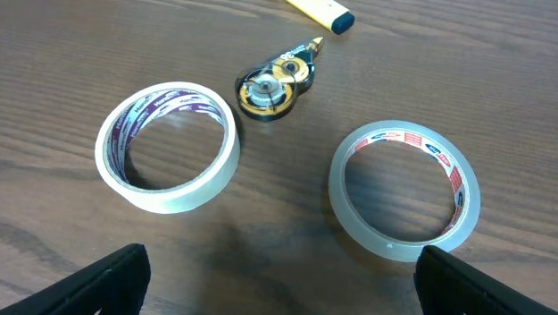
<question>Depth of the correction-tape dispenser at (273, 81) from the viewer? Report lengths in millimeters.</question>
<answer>222</answer>
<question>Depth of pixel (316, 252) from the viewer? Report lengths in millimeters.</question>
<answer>173</answer>
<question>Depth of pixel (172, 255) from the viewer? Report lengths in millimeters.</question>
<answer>174</answer>
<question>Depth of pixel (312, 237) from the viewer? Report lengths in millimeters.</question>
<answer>177</answer>
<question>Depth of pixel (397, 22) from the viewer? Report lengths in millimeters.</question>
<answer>272</answer>
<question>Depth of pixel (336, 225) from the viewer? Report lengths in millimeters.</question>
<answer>181</answer>
